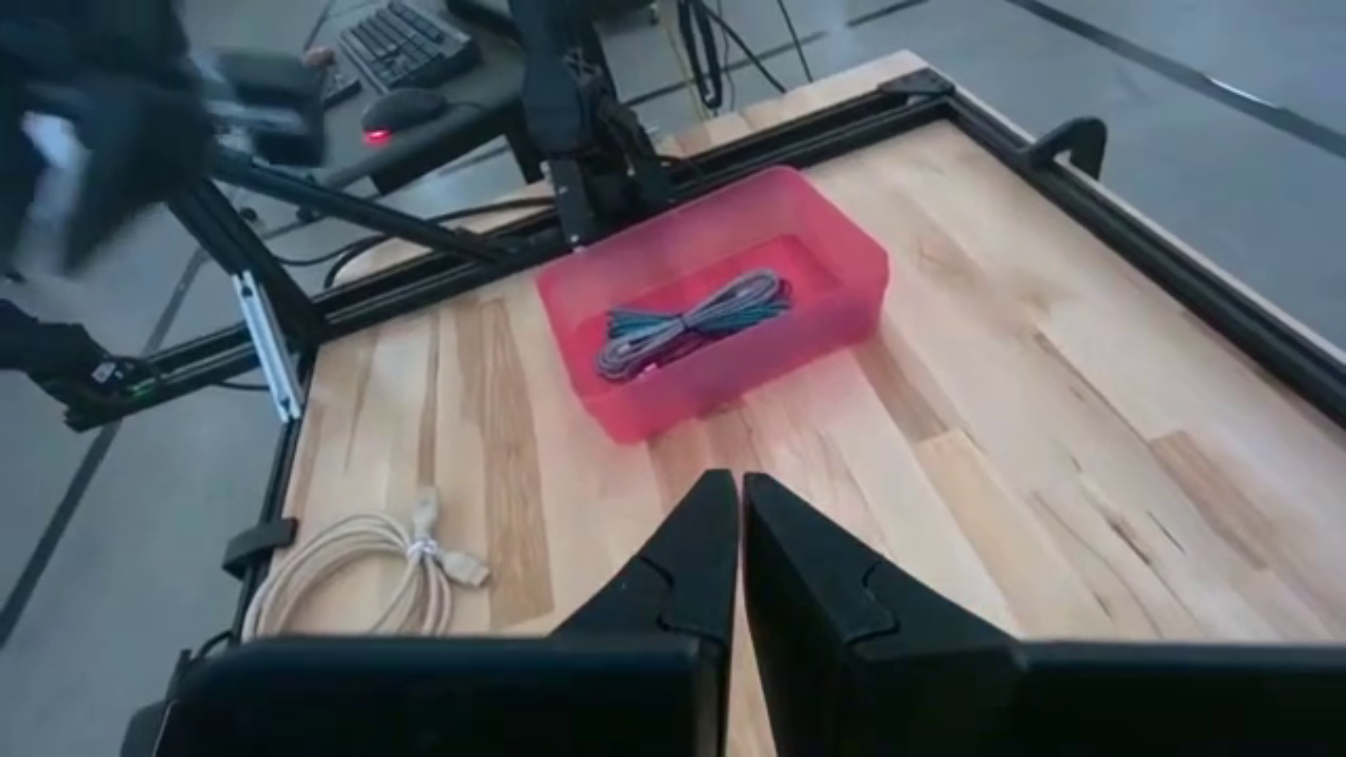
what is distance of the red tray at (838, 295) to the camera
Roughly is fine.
Close to 20 in.

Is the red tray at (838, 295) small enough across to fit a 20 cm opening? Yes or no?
No.

